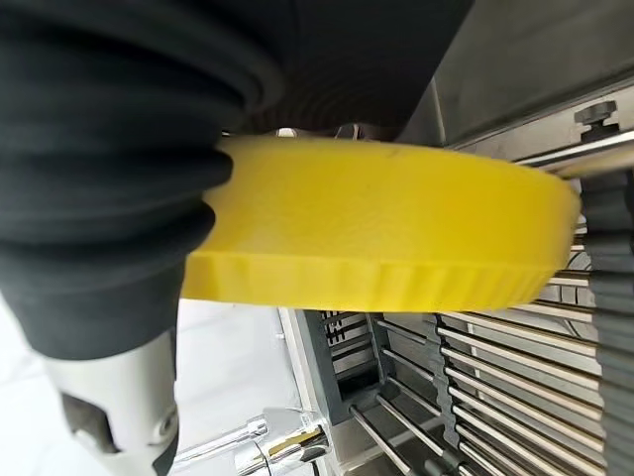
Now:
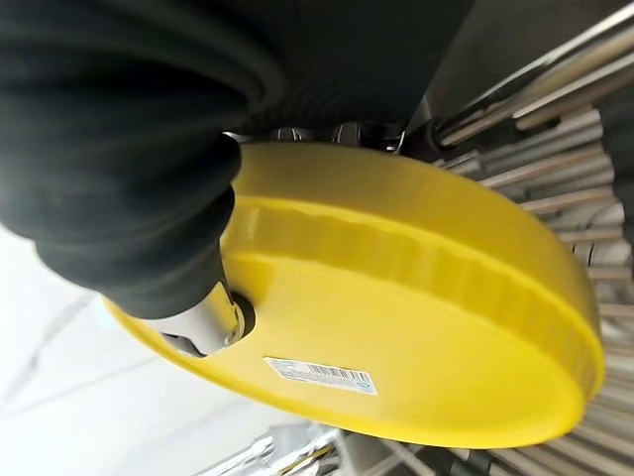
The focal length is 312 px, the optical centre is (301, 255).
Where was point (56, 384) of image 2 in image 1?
hidden
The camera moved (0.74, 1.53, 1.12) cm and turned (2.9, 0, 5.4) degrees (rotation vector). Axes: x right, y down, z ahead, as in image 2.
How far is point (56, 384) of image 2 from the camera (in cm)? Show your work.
Match in image 1: hidden, so can't triangulate
Estimated depth ≈ 40.8 cm
